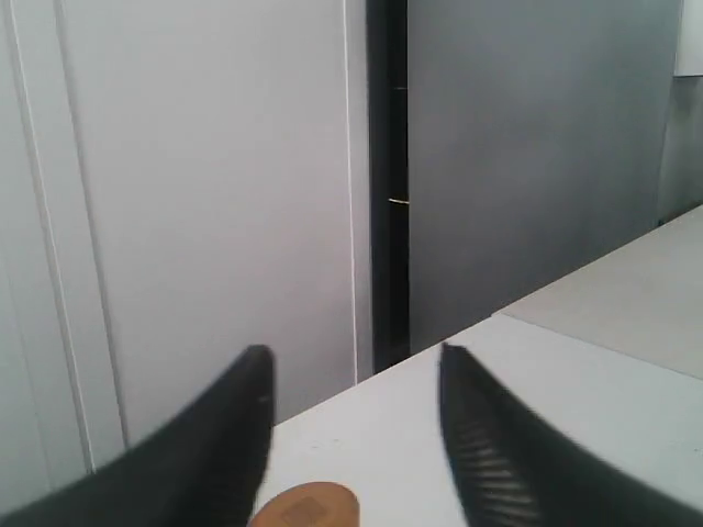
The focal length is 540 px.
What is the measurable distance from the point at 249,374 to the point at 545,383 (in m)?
0.681

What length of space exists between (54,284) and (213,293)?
0.255 m

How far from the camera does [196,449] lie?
2.99 inches

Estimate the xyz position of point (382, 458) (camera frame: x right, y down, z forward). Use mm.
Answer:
(36, 237, 587)

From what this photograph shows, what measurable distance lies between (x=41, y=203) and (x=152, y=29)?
29.3cm

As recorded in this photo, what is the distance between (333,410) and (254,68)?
56.0cm

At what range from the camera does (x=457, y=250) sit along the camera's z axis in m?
1.291

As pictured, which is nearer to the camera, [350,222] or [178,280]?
[178,280]

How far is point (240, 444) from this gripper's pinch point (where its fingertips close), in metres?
0.037

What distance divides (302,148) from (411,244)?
336 mm

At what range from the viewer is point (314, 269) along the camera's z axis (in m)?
1.102

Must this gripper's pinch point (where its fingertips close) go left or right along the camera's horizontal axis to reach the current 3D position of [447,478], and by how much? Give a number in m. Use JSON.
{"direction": "right", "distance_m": 0.097}

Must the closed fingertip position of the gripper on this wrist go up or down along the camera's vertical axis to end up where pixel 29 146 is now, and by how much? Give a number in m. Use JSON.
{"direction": "up", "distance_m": 0.156}

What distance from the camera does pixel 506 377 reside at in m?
0.724

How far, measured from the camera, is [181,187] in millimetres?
874

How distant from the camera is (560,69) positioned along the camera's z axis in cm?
137.3

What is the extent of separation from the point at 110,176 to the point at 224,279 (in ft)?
0.883

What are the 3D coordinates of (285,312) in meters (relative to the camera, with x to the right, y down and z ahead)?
(-0.129, 0.147, 1.082)

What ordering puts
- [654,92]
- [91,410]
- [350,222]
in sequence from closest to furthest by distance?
[91,410] < [350,222] < [654,92]

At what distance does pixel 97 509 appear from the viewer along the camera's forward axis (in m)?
0.061

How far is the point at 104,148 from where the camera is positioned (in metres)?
0.787

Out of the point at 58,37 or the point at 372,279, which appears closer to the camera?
the point at 58,37

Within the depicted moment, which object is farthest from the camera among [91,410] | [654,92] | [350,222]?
[654,92]

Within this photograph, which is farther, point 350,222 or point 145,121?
point 350,222

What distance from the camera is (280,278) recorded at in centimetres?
105.2

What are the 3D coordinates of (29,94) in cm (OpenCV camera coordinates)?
(-42.1, -19.0, 71.8)

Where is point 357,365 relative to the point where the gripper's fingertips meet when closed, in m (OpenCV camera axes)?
(0.017, 0.258, 1.125)
